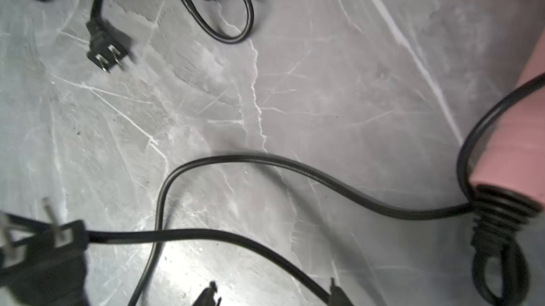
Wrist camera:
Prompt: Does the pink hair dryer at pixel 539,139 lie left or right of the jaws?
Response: Right!

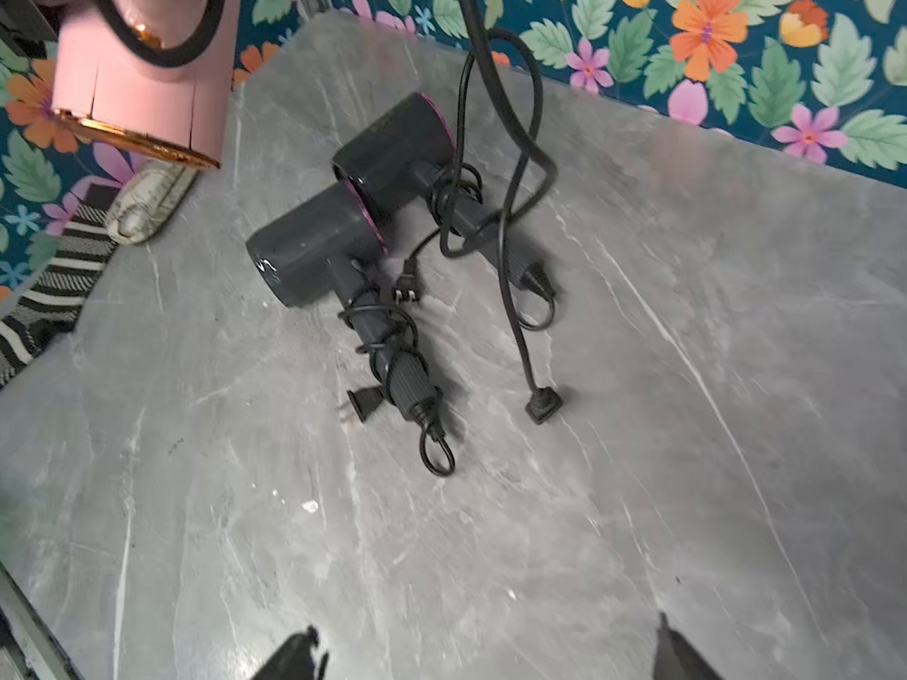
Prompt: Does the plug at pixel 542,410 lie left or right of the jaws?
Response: Right!

